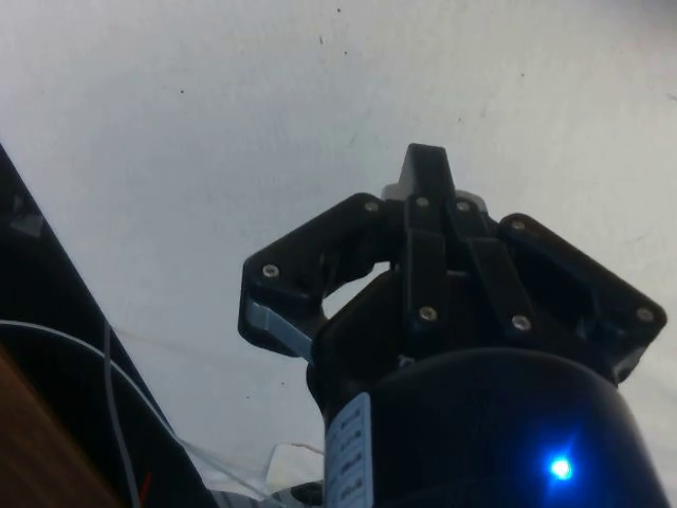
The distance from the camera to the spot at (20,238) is 70.2 centimetres.
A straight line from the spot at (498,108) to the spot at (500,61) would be 3.7 centimetres long.
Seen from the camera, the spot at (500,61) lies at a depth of 44.8 centimetres.
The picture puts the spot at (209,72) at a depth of 47.8 centimetres.
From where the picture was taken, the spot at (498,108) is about 47.3 centimetres away.
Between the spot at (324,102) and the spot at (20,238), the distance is 40.9 centimetres.
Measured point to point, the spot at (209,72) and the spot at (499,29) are 20.8 centimetres apart.
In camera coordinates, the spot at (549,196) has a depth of 52.2 centimetres.
